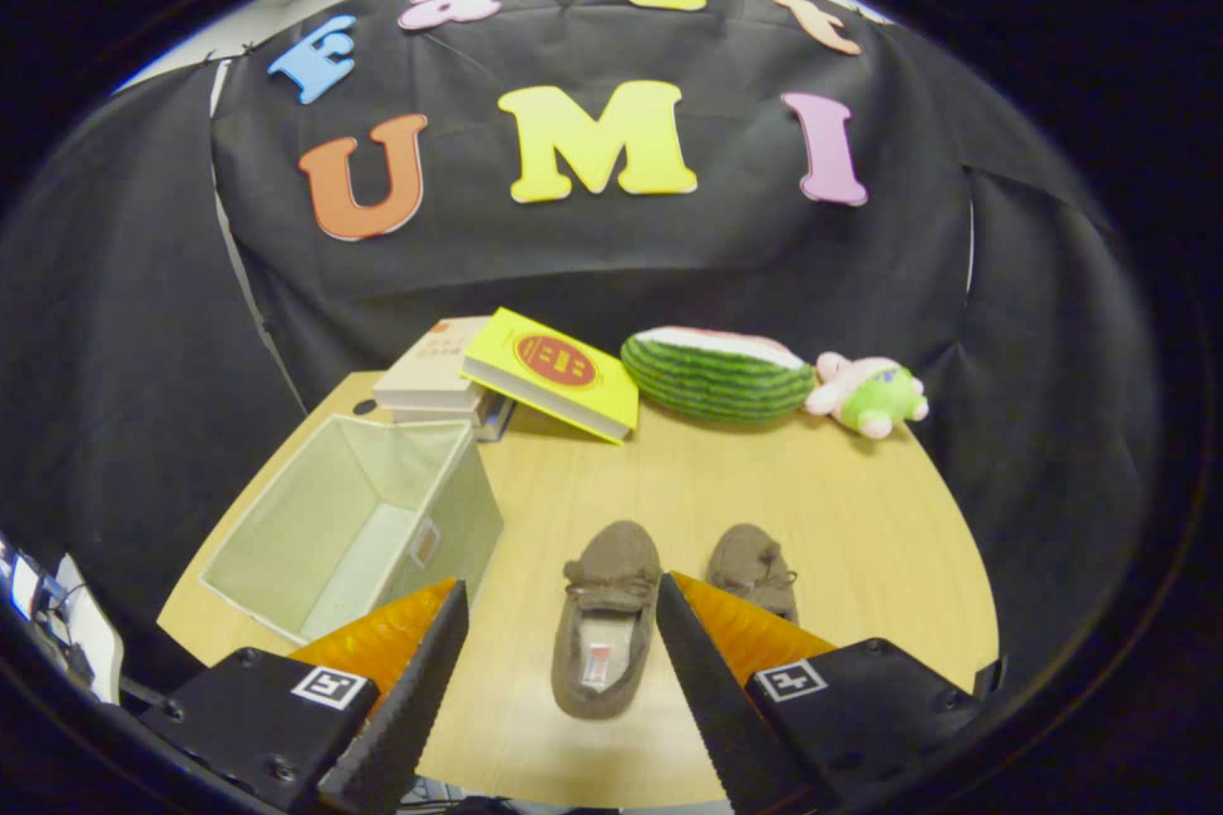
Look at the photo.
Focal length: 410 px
At full length, the yellow book measures close to 0.265 meters.
